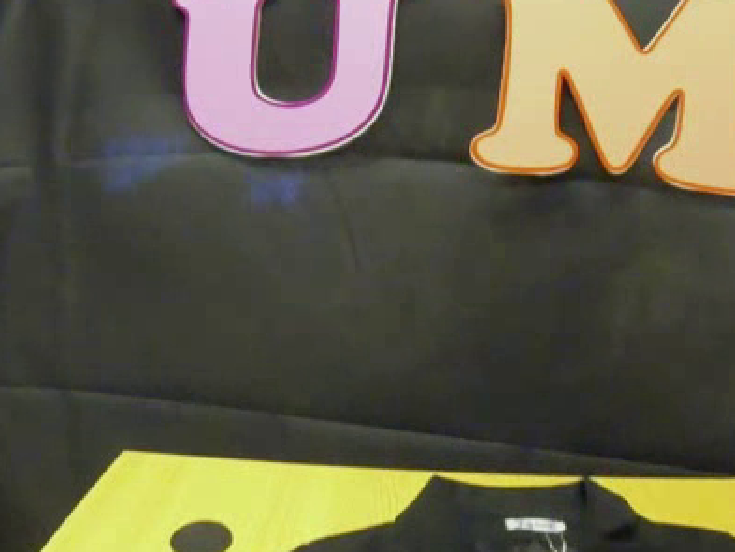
Question: Is point x=90, y=528 further away from the camera than point x=616, y=382?
1) Yes
2) No
Answer: 2) No

Question: Distance from point x=19, y=58 to point x=212, y=436?
1) 390 mm
2) 704 mm
3) 2293 mm
4) 1271 mm
Answer: 2) 704 mm

Question: Farther one, point x=320, y=528 or point x=406, y=105?
1) point x=406, y=105
2) point x=320, y=528
Answer: 1) point x=406, y=105

Question: Estimate the camera's range to point x=19, y=58.
1) 720 mm
2) 1815 mm
3) 1143 mm
4) 2882 mm
Answer: 1) 720 mm

Question: Length of the straight line joining point x=461, y=493 and point x=406, y=105?
1) 475 mm
2) 259 mm
Answer: 1) 475 mm

Question: From the camera, how far is point x=461, y=493?
1) 1481 mm
2) 483 mm
3) 846 mm
Answer: 2) 483 mm

Question: At what distance from the camera does point x=212, y=436 appear?
1) 479 mm
2) 313 mm
3) 1122 mm
4) 733 mm
Answer: 4) 733 mm

Question: What's the straight distance from point x=616, y=382 over to point x=320, y=528?
1) 808 mm
2) 405 mm
Answer: 2) 405 mm

